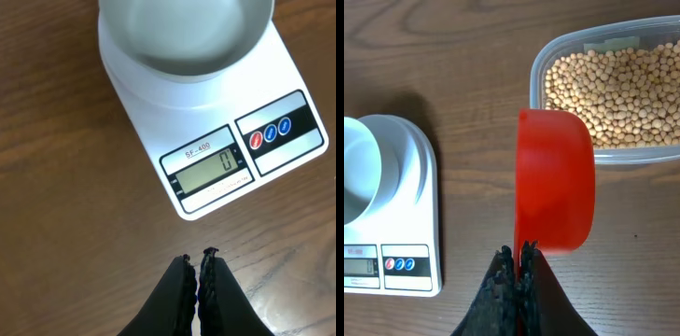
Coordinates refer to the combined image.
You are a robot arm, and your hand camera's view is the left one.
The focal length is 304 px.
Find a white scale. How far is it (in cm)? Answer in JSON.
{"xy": [207, 111], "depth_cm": 26.0}
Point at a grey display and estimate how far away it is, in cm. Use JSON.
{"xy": [207, 170], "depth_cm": 26.2}
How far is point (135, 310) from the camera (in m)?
0.27
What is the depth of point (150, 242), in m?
0.27
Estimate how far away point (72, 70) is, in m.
0.28
